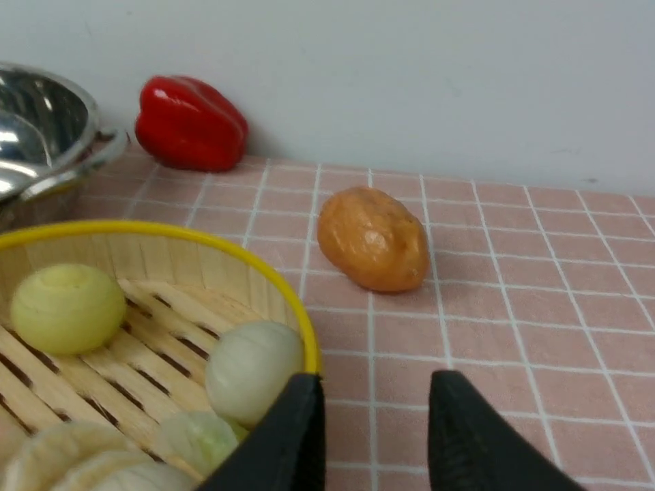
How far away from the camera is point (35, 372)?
0.331 metres

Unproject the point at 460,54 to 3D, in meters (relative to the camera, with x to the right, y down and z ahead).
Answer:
(0.115, -0.165, 0.532)

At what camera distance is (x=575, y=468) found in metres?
0.311

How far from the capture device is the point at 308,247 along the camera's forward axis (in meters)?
0.473

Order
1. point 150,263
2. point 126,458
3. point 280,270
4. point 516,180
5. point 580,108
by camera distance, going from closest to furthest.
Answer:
point 126,458
point 150,263
point 280,270
point 580,108
point 516,180

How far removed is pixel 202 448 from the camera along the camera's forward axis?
269 millimetres

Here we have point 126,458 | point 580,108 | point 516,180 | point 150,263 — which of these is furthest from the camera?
point 516,180

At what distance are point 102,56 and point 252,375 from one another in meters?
0.416

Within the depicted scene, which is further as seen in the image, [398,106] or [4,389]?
[398,106]

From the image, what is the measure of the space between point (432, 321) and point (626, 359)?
0.400 ft

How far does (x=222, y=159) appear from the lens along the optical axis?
55.5 cm

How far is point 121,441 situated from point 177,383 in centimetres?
4.6

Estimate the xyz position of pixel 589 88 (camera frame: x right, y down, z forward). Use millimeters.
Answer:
(228, -137, 534)

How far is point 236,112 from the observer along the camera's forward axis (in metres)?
0.571

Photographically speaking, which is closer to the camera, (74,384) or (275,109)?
(74,384)

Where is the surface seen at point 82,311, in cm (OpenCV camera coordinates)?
(-12.7, 3.5, 32.7)

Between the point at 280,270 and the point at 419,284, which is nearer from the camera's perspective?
the point at 419,284

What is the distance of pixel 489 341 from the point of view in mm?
391

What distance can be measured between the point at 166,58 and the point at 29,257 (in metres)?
0.265

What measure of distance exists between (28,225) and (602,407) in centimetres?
36.9

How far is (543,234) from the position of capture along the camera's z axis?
502 mm

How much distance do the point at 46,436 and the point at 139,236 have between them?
152 millimetres

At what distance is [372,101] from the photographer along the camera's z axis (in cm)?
56.5
